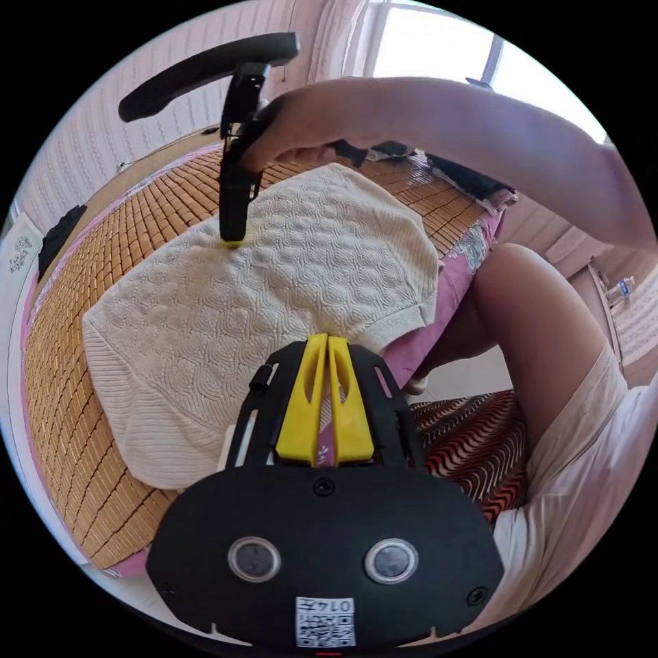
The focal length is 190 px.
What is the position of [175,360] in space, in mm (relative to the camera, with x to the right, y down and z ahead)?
(-183, 28, 183)

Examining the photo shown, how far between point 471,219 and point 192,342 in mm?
752

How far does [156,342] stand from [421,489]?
0.281 metres

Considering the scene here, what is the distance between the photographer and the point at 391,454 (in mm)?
60

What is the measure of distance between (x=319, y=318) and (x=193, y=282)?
0.567 feet

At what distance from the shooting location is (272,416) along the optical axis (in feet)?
0.234

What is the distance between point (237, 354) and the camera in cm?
20.7

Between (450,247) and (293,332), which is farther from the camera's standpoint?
(450,247)

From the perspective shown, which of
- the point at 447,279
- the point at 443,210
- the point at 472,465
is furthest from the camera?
the point at 443,210

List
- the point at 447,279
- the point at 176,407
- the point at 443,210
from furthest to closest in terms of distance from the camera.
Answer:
the point at 443,210
the point at 447,279
the point at 176,407

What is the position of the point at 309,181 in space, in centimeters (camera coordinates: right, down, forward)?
(-3.8, -27.7, 28.0)

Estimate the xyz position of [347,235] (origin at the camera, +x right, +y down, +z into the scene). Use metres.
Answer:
(0.024, -0.150, 0.266)

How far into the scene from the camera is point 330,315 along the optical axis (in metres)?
0.233

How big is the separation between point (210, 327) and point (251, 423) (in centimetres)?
17.9

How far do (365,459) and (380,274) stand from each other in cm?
24.5

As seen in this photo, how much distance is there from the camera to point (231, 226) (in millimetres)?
201

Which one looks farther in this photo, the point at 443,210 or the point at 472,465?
the point at 443,210

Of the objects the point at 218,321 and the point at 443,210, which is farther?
the point at 443,210

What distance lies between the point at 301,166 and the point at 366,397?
660 mm

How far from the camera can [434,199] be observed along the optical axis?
0.446m

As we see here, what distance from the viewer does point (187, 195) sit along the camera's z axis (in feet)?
1.194

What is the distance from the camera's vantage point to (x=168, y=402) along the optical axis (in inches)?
7.09

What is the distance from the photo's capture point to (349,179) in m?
0.305
